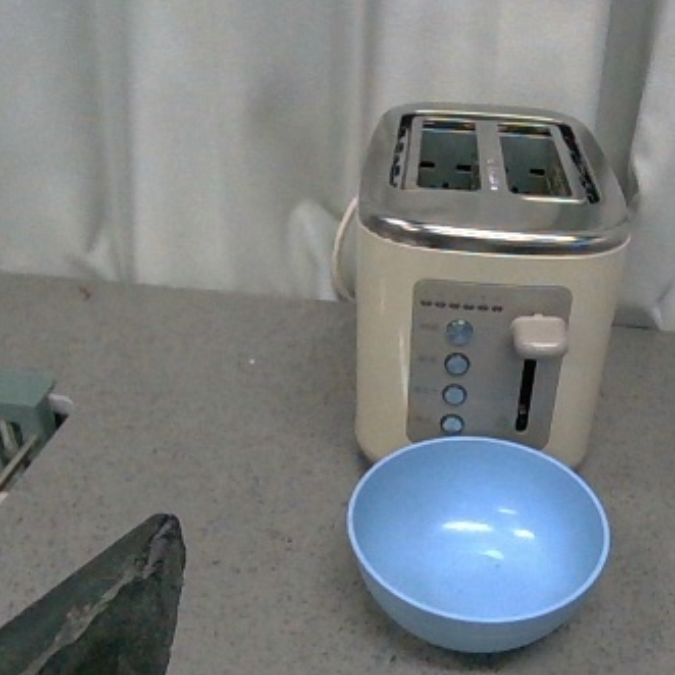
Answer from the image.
Q1. Which is nearest the camera out of the blue bowl and the toaster? Reply in plain English.
A1. Pretty sure it's the toaster.

Q2. How broad is the blue bowl (centimeters)? Reply in plain English.
A2. Maybe 12.9 cm.

Q3. Based on this photo, what's the distance between the toaster at pixel (490, 231) and the blue bowl at pixel (482, 541) (centimeters)? Reply in plain English.
A3. The distance is about 18.0 cm.

Q4. will need to grip the toaster, how wide is it
Use centimeters. Reply in plain English.
A4. 14.3 cm, roughly.

